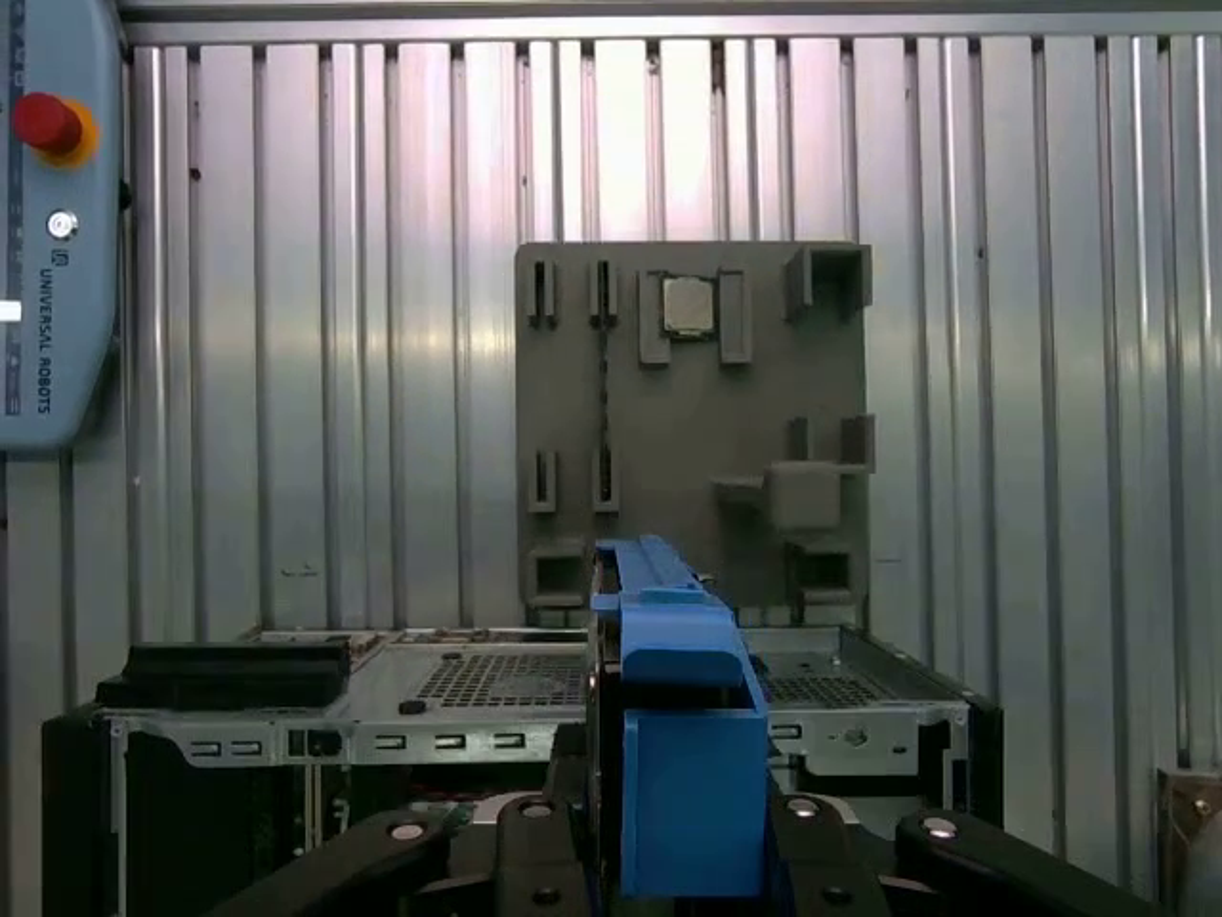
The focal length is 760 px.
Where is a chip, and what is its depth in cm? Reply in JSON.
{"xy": [690, 308], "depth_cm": 44.2}
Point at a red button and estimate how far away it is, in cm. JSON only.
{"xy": [48, 125], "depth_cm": 39.6}
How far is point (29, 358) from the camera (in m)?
0.415
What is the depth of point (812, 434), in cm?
41.8
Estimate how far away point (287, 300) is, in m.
0.456
